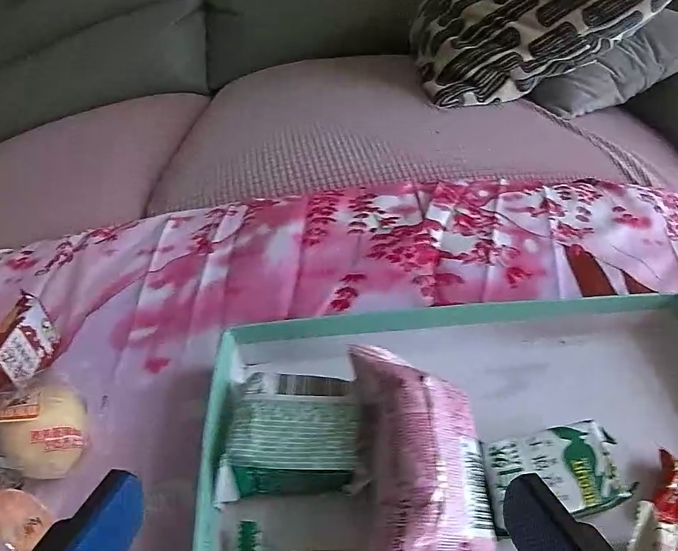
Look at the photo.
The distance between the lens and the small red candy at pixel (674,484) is 0.148 m.
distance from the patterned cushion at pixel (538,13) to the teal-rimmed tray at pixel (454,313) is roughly 0.458 m
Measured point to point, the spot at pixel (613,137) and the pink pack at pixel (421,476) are 0.551 m apart.
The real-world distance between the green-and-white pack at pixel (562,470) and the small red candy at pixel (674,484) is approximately 0.073 m.
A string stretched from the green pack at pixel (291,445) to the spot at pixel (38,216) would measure 0.480 m.
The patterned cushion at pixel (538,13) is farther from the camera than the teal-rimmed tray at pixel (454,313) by 0.206 m.
